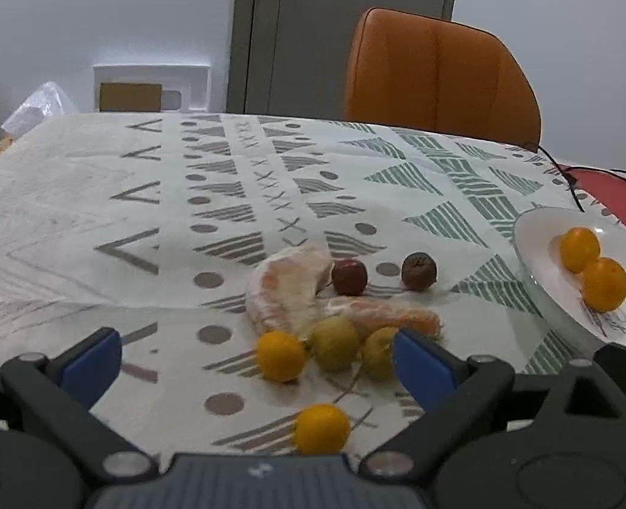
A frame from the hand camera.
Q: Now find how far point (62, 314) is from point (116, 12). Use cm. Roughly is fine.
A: 160 centimeters
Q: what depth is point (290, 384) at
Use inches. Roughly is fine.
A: 9 inches
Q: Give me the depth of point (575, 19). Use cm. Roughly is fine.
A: 101 centimeters
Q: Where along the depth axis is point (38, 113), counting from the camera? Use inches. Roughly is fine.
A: 52 inches
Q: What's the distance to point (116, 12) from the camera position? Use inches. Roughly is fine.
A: 55 inches
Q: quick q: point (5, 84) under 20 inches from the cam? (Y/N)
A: N
